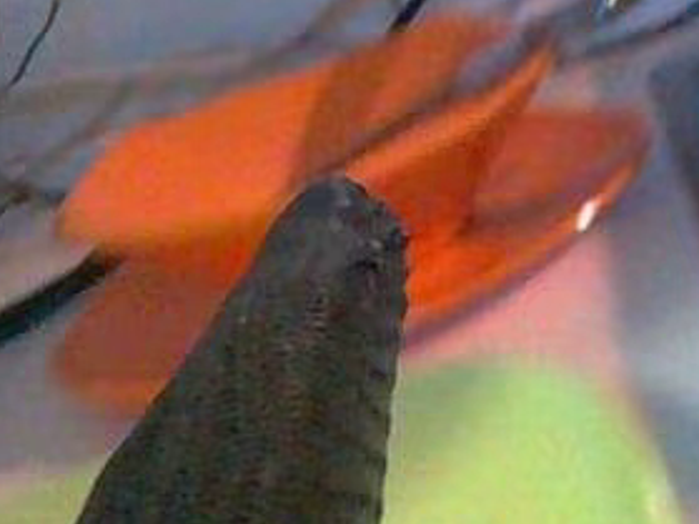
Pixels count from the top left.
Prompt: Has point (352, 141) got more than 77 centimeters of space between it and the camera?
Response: no

